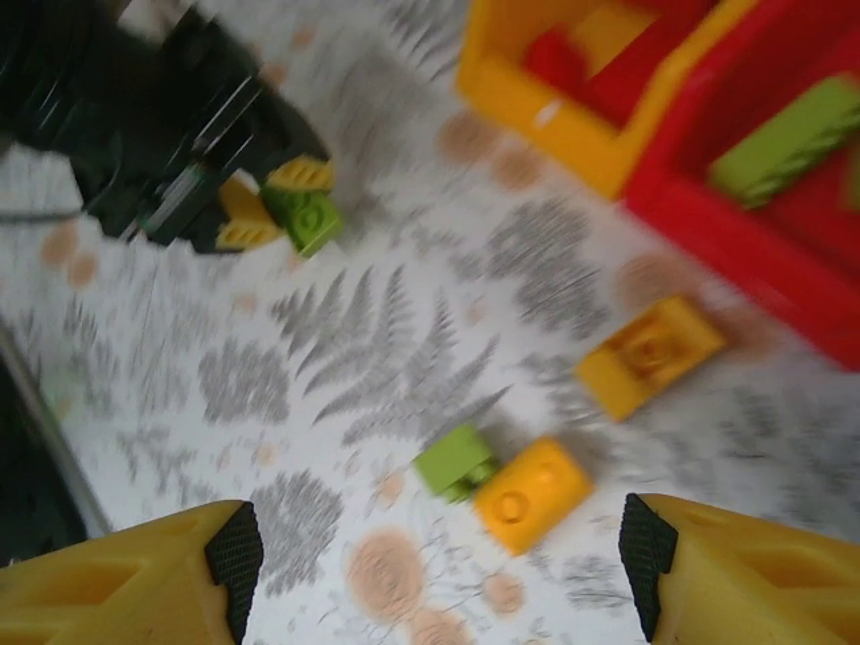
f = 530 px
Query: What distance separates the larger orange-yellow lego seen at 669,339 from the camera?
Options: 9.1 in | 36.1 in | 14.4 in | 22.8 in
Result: 9.1 in
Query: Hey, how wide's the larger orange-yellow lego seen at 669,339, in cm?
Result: 3.2 cm.
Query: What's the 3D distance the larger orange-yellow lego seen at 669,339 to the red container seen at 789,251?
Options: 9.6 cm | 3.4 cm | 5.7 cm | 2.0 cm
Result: 5.7 cm
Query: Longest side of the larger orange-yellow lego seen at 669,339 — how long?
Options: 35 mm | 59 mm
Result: 59 mm
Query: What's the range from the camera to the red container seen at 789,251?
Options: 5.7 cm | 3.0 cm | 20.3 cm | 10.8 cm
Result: 20.3 cm
